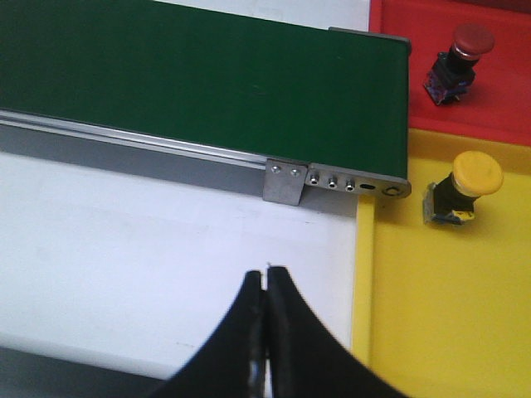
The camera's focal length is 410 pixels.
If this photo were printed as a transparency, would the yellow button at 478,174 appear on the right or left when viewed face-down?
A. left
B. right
A. left
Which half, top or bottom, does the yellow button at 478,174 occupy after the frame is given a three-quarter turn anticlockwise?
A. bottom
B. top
A. bottom
